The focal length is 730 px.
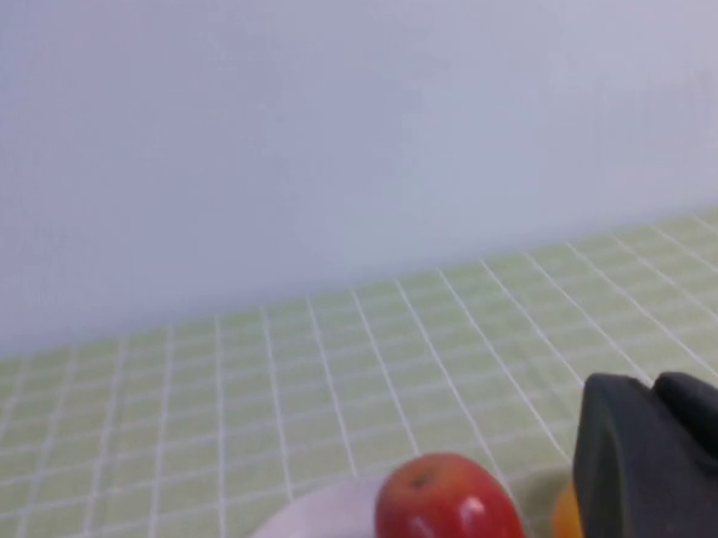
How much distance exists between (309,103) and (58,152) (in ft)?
0.756

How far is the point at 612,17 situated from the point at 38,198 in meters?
0.568

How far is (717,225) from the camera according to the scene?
2.479 ft

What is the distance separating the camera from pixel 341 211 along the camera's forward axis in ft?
2.450

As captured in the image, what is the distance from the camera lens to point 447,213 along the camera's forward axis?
0.771 m

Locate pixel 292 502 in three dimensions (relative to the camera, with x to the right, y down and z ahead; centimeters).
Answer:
(-4.6, 16.0, 50.3)

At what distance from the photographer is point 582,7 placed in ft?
2.293

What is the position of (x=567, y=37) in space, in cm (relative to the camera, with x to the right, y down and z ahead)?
(20.0, -22.2, 70.9)

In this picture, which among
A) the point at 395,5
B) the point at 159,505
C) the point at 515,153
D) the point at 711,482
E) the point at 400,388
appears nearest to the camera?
the point at 711,482

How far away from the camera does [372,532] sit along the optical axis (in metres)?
0.464

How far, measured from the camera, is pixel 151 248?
727mm

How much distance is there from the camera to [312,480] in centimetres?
52.0

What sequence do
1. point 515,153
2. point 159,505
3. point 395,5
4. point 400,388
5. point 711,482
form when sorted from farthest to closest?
point 515,153 > point 395,5 > point 400,388 > point 159,505 > point 711,482

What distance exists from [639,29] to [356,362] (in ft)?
1.395

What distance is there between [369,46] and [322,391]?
1.032ft

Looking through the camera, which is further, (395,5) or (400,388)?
(395,5)

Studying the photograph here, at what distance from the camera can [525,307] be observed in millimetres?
679

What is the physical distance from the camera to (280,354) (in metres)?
0.676

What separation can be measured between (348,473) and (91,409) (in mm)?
259

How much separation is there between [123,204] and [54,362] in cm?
17.6

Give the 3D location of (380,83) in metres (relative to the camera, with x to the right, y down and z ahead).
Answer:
(0.021, -0.175, 0.692)

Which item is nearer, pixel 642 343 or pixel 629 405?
pixel 629 405
